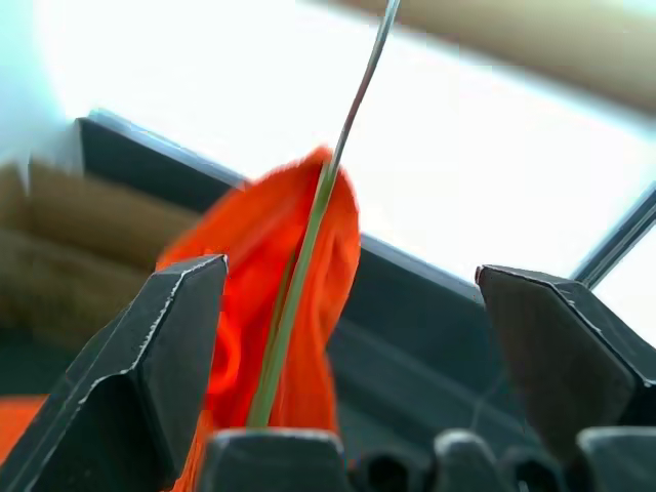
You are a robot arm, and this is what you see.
Q1. Give me the range from the camera to point column 518, row 305. Roughly is fine.
A1. Point column 518, row 305 appears at a camera distance of 86 millimetres.

Q2. Give me the range from the camera to point column 146, row 301. Roughly is fine.
A2. Point column 146, row 301 appears at a camera distance of 70 millimetres.

Q3. Give me the range from the camera to point column 503, row 271. Roughly is fine.
A3. Point column 503, row 271 appears at a camera distance of 94 millimetres.

Q4. Give me the range from the camera to point column 171, row 368. Roughly is fine.
A4. Point column 171, row 368 appears at a camera distance of 68 millimetres.

Q5. Give me the range from the camera to point column 574, row 345. Roughly is fine.
A5. Point column 574, row 345 appears at a camera distance of 69 millimetres.

Q6. Give me the range from the camera to point column 458, row 440. Roughly is fine.
A6. Point column 458, row 440 appears at a camera distance of 61 millimetres.

Q7. i need the depth for point column 608, row 274
Roughly is fine.
A7. From the viewpoint of this photo, point column 608, row 274 is 768 millimetres away.

